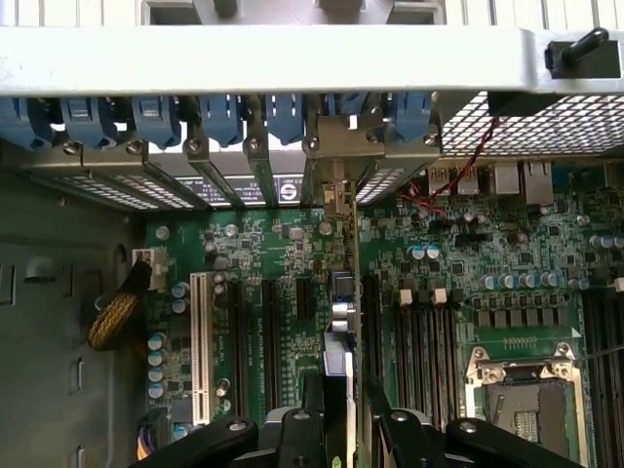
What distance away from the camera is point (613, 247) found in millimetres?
246

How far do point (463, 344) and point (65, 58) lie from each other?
0.787 feet

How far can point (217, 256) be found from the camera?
9.30 inches

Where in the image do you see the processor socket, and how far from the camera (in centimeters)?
(526, 390), 23.7 centimeters

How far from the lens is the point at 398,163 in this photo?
13.9cm

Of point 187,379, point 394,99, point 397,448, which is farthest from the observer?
point 187,379

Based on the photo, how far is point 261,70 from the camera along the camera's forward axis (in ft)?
0.292

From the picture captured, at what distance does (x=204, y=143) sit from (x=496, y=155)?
16.1cm

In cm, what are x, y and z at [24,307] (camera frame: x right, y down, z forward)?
(-10.4, 2.5, 13.8)

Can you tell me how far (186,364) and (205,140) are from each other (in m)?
0.152

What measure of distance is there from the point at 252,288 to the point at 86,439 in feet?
0.360

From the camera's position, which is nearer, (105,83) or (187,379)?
(105,83)

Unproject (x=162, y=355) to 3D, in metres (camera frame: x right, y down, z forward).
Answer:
(-0.088, 0.069, 0.225)

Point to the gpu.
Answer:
[338, 356]

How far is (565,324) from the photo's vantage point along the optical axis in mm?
240

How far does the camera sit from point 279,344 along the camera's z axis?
23.2 centimetres

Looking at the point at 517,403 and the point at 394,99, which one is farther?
the point at 517,403

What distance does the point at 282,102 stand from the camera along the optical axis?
4.55 inches

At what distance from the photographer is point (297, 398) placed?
0.757 feet
